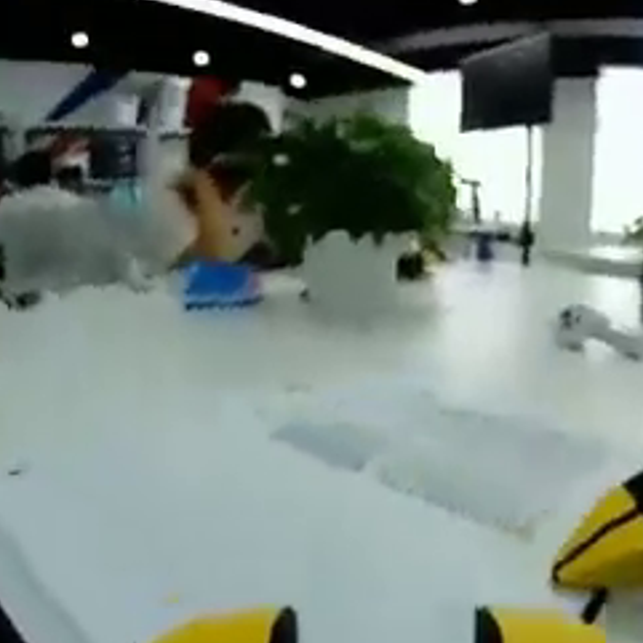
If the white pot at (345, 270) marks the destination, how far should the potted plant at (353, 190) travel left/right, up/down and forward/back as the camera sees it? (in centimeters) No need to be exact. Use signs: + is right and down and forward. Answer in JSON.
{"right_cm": -1, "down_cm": 10, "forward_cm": 9}
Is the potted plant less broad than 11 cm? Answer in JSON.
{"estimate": false}
